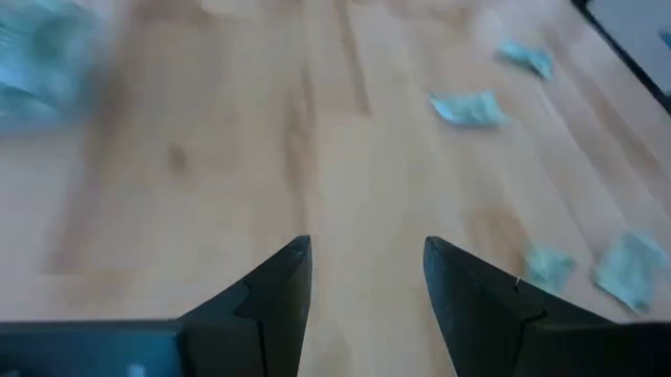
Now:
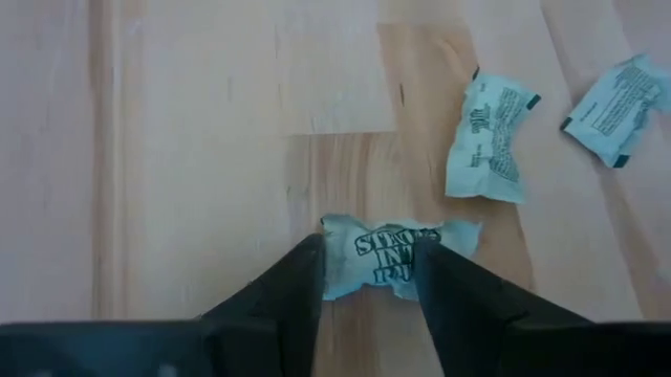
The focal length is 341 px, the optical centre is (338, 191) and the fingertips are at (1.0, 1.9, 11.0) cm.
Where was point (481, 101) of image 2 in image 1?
[539, 267]
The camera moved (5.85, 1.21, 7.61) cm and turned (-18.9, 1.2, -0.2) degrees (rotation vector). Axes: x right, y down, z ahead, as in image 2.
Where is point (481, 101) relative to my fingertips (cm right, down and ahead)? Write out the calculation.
In image 1: (539, 267)
Lens distortion: small
Corrected for the turn = (539, 267) rotated by (18.9, -1.2, 0.2) degrees = (526, 154)
Shift in y = 154 - 101 = 53 px
Pixels from centre = 154 - 191 = -37 px
Depth = (focal length × move down - pixels from centre × move ahead) / shift = (341 × 1.21 - (-37) × 7.61) / 53 = (412.61 - (-281.57)) / 53 = 694.18 / 53 = 13.1 cm
Right of the camera = (x - centre x) × depth / focal length = (481 - 338) × 13.1 / 341 = 5.5 cm
Down from the camera = (y - centre y) × depth / focal length = (101 - 191) × 13.1 / 341 = -3.5 cm
From the fingertips = (right, down, depth) - fingertips = (5.5, -3.5, 13.1) - (1.0, 1.9, 11.0) = (4.5, -5.4, 2.1) cm
Is that point where the fingertips would close? no
